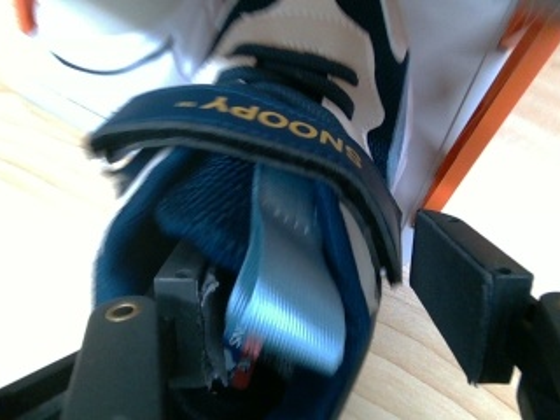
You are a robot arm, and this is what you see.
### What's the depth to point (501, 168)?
7.4in

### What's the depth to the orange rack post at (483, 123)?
5.1in

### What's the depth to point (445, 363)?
6.5in

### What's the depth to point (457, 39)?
7.8in

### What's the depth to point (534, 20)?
4.4in

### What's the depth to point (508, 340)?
2.8in

